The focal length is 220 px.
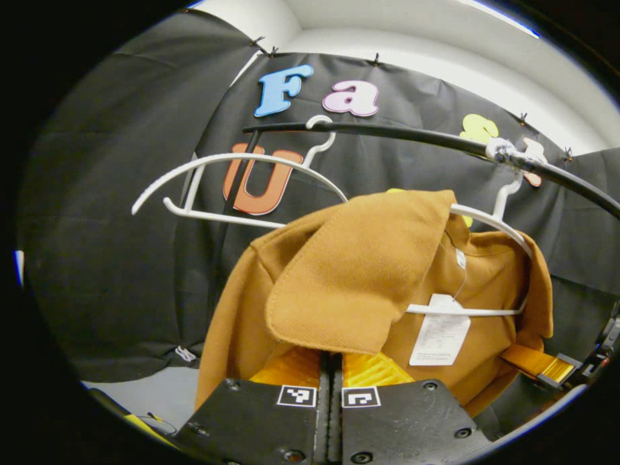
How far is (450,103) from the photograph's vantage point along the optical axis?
561 mm

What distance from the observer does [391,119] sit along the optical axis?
0.629m

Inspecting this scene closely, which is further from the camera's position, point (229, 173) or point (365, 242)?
point (229, 173)

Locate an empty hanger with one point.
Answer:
(225, 158)

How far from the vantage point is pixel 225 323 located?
0.119 metres

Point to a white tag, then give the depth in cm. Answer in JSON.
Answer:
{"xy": [439, 336], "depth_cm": 12.9}

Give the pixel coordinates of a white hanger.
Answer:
(488, 219)

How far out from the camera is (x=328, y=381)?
2.94 inches

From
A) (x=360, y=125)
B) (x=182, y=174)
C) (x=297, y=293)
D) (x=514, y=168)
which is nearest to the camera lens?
(x=297, y=293)

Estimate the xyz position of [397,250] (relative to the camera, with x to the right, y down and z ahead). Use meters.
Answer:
(0.043, 0.010, 0.102)

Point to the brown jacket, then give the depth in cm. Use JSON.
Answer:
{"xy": [339, 279], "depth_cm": 9.7}

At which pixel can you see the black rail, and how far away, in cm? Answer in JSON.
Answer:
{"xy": [419, 137], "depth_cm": 17.2}

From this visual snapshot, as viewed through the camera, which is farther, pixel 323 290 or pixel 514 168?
pixel 514 168

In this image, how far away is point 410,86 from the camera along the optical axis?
1.988 ft

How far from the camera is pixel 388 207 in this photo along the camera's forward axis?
11.1 centimetres

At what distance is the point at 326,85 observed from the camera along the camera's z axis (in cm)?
67.7

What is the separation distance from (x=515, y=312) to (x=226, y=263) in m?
0.852

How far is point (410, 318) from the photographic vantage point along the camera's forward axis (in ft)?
0.446

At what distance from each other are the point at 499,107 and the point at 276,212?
42.09 inches

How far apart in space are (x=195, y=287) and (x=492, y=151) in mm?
1050

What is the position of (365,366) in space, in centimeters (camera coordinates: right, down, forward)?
(2.4, 7.4, 8.4)

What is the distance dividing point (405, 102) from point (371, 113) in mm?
156
